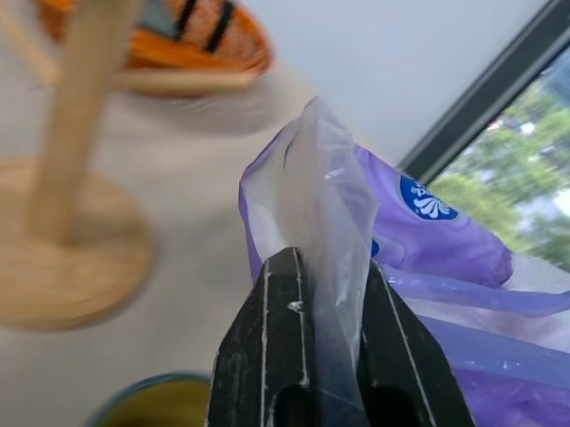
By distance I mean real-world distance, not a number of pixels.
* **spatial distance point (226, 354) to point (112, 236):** 7.9 inches
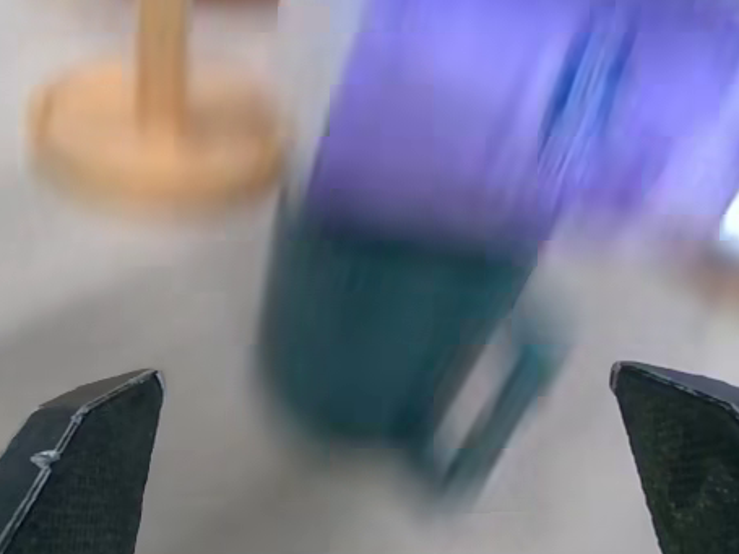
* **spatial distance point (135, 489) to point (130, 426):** 0.4 inches
